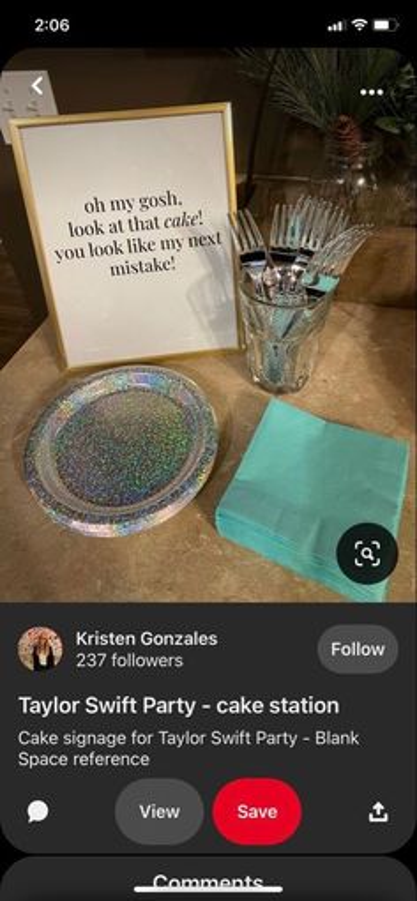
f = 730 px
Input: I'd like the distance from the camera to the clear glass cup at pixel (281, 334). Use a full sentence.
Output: The z-distance from the camera to the clear glass cup at pixel (281, 334) is 69.5cm.
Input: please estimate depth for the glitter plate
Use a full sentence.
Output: In camera coordinates, the glitter plate has a depth of 68.2cm.
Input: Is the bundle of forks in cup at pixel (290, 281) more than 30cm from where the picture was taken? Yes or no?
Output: yes
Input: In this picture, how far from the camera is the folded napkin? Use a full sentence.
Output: The image puts the folded napkin at a depth of 62.5cm.
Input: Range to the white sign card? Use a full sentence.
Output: The camera is separated from the white sign card by 69.5cm.
